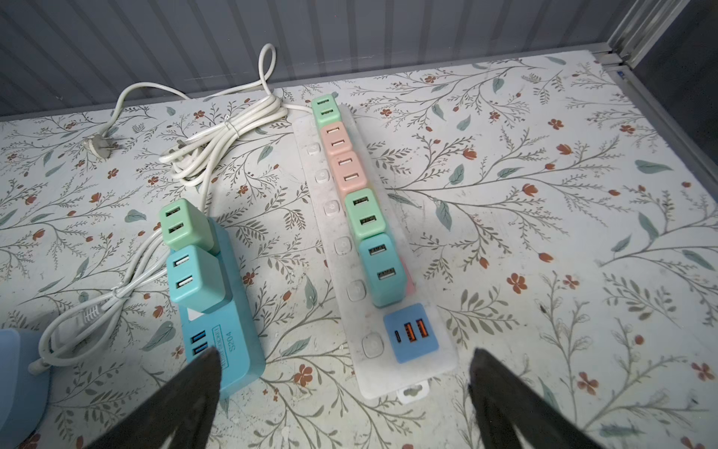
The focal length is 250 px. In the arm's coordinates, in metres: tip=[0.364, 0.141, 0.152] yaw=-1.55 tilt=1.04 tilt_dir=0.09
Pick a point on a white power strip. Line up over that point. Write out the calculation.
White power strip: pixel (385, 376)
Spot straight below the gripper: (360, 376)
Gap right in the picture ≈ 0.018 m
Gap up in the picture ≈ 0.000 m
Picture right, in the arm's axes = (cos(yaw), sin(yaw)) = (cos(-1.55), sin(-1.55)) = (0.021, -1.000)
Picture up, in the arm's axes = (-sin(yaw), cos(yaw)) = (1.000, 0.021)
Move = gap right * picture right + gap up * picture up = 0.018 * (0.021, -1.000) + 0.000 * (1.000, 0.021) = (0.000, -0.018) m
New position = tip + move = (0.364, 0.141) + (0.000, -0.018) = (0.364, 0.123) m
Distance to move = sqrt(0.000^2 + (-0.018)^2) = 0.018 m
Lined up to begin with (within 0.02 m)? 0.018 < 0.02, so yes
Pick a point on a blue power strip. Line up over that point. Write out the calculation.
Blue power strip: pixel (223, 329)
Spot straight below the gripper: (360, 376)
Gap right in the picture ≈ -0.116 m
Gap up in the picture ≈ 0.033 m
Picture right, in the arm's axes = (cos(yaw), sin(yaw)) = (cos(-1.55), sin(-1.55)) = (0.021, -1.000)
Picture up, in the arm's axes = (-sin(yaw), cos(yaw)) = (1.000, 0.021)
Move = gap right * picture right + gap up * picture up = -0.116 * (0.021, -1.000) + 0.033 * (1.000, 0.021) = (0.031, 0.117) m
New position = tip + move = (0.364, 0.141) + (0.031, 0.117) = (0.395, 0.258) m
Distance to move = sqrt(0.031^2 + 0.117^2) = 0.121 m
Lined up to begin with (within 0.02 m)? 0.121 >= 0.02, so no
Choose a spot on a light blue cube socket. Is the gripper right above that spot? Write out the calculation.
Light blue cube socket: pixel (382, 265)
Spot straight below the gripper: (360, 376)
Gap right in the picture ≈ 0.021 m
Gap up in the picture ≈ 0.062 m
Picture right, in the arm's axes = (cos(yaw), sin(yaw)) = (cos(-1.55), sin(-1.55)) = (0.021, -1.000)
Picture up, in the arm's axes = (-sin(yaw), cos(yaw)) = (1.000, 0.021)
Move = gap right * picture right + gap up * picture up = 0.021 * (0.021, -1.000) + 0.062 * (1.000, 0.021) = (0.062, -0.020) m
New position = tip + move = (0.364, 0.141) + (0.062, -0.020) = (0.426, 0.121) m
Distance to move = sqrt(0.062^2 + (-0.020)^2) = 0.065 m
Lined up (within 0.02 m)? 0.065 >= 0.02, so no
